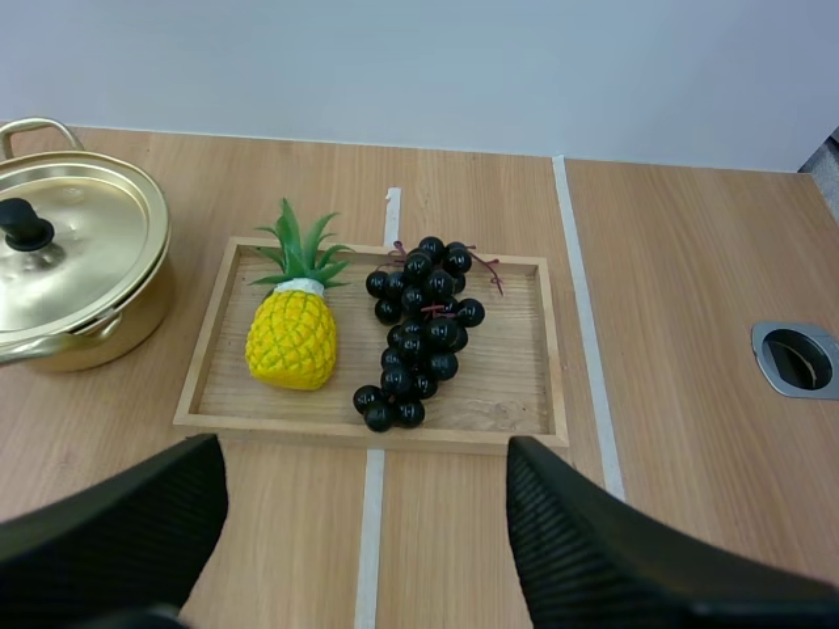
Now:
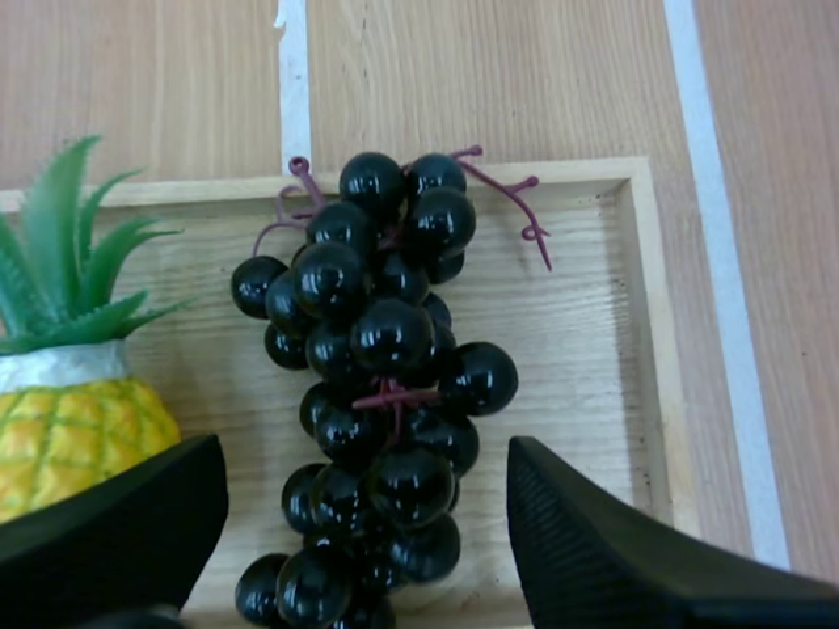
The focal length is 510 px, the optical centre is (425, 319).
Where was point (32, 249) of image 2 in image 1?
[304, 246]
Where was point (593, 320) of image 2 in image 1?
[521, 323]
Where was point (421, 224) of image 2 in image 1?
[451, 259]
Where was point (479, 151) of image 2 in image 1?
[474, 247]
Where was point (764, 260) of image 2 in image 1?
[604, 312]
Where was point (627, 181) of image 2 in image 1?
[537, 266]
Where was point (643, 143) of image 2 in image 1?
[549, 260]
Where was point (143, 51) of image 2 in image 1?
[326, 200]
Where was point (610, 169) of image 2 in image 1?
[530, 261]
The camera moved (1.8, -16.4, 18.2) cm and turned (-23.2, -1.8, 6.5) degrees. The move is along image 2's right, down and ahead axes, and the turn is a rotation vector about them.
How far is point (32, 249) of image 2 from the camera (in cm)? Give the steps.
In image 1: (304, 246)
Lens distortion: small
Corrected for the turn = (304, 246) rotated by (23.2, 1.8, -6.5) degrees = (283, 27)
Shift in x = 283 - 32 = 251 px
Pixels from centre = 283 - 425 = -142 px
Depth = (focal length · move right - pixels from centre · move ahead) / shift = (510 · 1.8 - (-142) · 18.2) / 251 = (918 - (-2584.4)) / 251 = 3502.4 / 251 = 14.0 cm
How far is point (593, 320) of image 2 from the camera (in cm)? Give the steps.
In image 1: (521, 323)
Lens distortion: small
Corrected for the turn = (521, 323) rotated by (23.2, 1.8, -6.5) degrees = (534, 91)
Shift in y = 91 - 320 = -229 px
Pixels from centre = 91 - 319 = -228 px
Depth = (focal length · move down - pixels from centre · move ahead) / shift = (510 · (-16.4) - (-228) · 18.2) / (-229) = (-8364 - (-4149.6)) / (-229) = -4214.4 / (-229) = 18.4 cm
